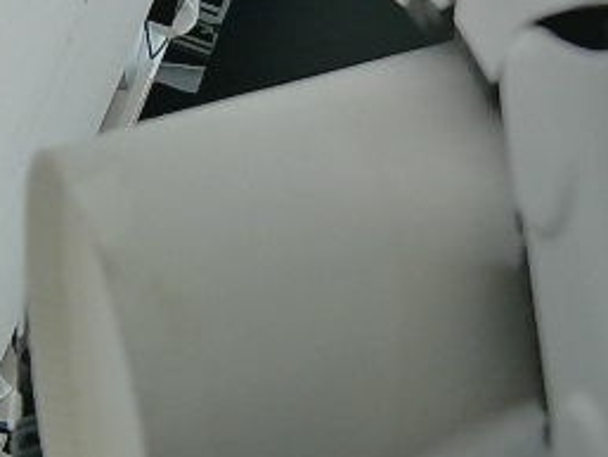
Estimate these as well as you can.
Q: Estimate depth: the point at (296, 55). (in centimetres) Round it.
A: Roughly 77 cm from the viewpoint.
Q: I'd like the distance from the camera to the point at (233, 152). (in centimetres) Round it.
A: Around 11 cm.
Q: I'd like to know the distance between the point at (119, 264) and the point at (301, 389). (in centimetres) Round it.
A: roughly 2 cm
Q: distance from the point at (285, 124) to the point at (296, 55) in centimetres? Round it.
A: Around 66 cm.
